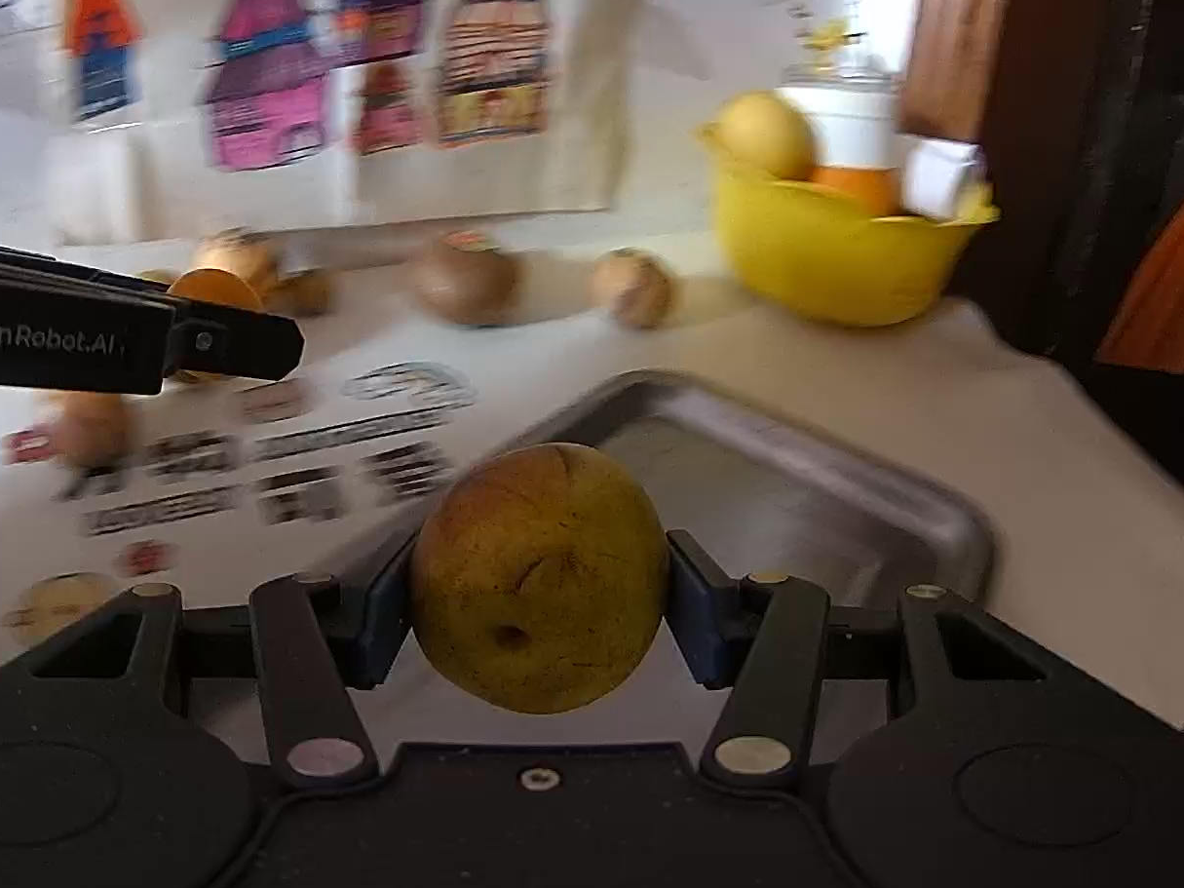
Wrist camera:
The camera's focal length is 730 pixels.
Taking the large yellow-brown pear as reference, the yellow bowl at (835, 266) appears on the right side in the photo.
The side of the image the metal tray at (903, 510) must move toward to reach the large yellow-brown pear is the left.
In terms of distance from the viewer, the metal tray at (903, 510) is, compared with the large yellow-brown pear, farther.
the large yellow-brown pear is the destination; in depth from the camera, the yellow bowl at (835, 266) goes closer
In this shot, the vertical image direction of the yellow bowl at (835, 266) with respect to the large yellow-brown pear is up.
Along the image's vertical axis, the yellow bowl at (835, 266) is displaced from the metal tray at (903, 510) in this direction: up.
